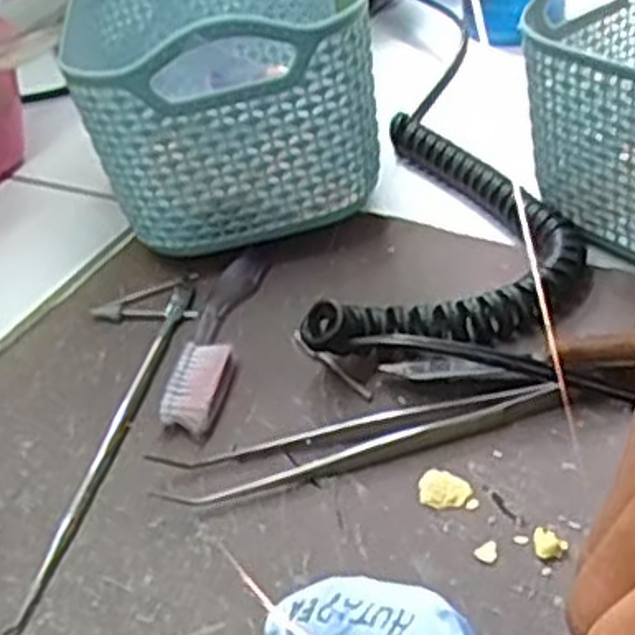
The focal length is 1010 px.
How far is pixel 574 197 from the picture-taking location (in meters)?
0.38

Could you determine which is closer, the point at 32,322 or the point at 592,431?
the point at 592,431

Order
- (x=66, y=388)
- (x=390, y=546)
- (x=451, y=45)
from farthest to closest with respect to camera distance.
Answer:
(x=451, y=45) → (x=66, y=388) → (x=390, y=546)

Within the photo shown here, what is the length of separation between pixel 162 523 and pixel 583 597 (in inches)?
6.08

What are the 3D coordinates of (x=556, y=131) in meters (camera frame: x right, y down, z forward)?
(0.089, -0.069, 0.371)

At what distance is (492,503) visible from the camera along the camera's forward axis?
0.976 feet

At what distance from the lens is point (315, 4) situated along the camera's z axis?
482 millimetres

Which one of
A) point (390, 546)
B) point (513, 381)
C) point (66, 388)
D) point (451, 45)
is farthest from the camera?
point (451, 45)

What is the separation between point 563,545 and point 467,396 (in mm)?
61

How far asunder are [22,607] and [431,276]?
190 millimetres

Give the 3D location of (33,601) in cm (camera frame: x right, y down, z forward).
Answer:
(-8.0, 8.0, 28.9)

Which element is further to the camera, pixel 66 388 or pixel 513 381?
pixel 66 388

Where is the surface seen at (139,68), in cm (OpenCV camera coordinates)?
(-6.1, -8.5, 34.4)

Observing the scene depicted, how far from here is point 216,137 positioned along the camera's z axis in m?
0.36

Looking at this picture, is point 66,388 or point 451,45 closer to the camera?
point 66,388

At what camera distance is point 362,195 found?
1.288 ft

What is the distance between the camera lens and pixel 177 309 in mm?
385

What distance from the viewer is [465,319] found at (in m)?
0.34

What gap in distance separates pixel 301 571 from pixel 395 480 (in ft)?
0.14

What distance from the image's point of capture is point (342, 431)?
1.054ft

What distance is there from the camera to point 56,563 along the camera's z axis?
29.9cm

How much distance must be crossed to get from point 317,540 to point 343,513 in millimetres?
11

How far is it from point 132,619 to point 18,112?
298 millimetres
